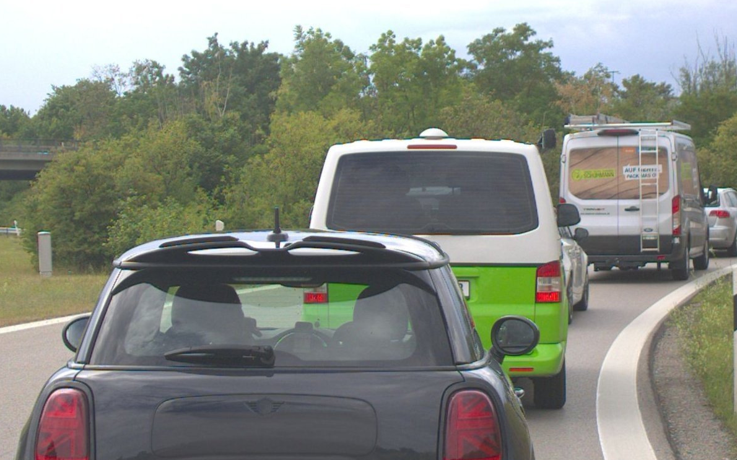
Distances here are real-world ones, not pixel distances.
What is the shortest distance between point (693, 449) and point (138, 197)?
50092 mm

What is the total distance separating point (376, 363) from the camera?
257 inches

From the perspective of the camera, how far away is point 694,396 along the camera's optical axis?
16892 millimetres

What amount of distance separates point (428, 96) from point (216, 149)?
816 cm

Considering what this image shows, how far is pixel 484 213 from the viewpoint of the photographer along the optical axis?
54.8ft

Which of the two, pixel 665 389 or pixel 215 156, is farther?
pixel 215 156

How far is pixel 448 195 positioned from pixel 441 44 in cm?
6209

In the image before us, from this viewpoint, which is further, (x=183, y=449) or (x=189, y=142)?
(x=189, y=142)

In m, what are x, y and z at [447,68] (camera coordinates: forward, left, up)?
(76.21, -2.83, 5.75)

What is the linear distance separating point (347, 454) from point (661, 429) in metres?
7.89

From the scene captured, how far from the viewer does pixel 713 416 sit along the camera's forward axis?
15372 millimetres

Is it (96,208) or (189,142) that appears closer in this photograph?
(96,208)

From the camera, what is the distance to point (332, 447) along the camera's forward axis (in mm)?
6429

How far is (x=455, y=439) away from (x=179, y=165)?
64.7 m

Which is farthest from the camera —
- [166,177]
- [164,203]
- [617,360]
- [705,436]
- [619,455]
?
[166,177]

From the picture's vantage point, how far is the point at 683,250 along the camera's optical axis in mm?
33636

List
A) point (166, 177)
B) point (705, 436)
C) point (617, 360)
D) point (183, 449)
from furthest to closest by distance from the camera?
point (166, 177), point (617, 360), point (705, 436), point (183, 449)

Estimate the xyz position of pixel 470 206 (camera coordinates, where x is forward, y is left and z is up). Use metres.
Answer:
(16.81, -0.81, 0.18)

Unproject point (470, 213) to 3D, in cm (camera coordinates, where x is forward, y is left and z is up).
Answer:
(1682, -81, 13)

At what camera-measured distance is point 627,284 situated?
33389 millimetres

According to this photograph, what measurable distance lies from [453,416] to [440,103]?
72630 millimetres

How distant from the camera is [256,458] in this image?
6.56 m

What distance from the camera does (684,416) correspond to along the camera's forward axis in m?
15.5
